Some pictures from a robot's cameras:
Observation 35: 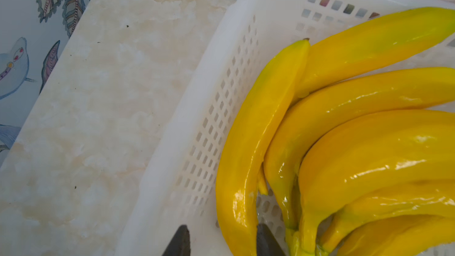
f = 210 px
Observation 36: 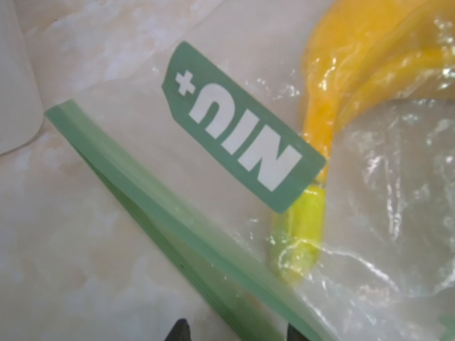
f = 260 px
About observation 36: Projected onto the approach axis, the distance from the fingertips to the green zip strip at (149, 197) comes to 47 millimetres.
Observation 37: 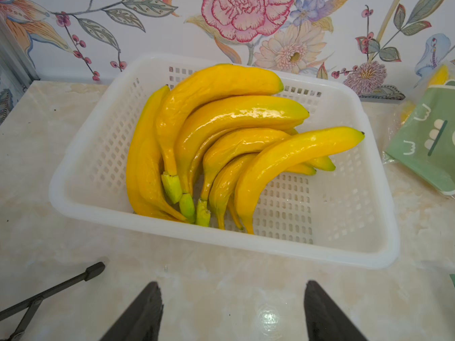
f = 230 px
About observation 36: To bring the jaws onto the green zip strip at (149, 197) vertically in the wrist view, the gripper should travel 27 millimetres up.
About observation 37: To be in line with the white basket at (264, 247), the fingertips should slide 27 millimetres to the right.
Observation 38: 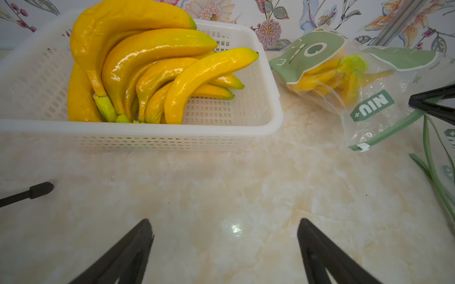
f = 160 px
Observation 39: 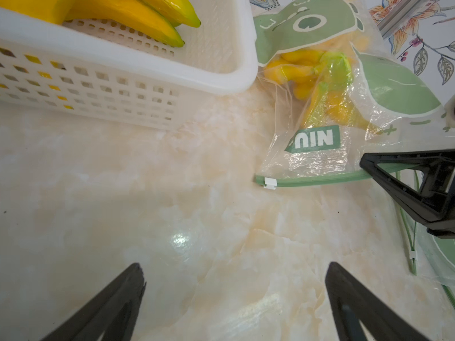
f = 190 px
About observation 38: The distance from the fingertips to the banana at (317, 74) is 318 millimetres.
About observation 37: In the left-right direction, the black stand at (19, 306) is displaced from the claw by 191 millimetres to the left.
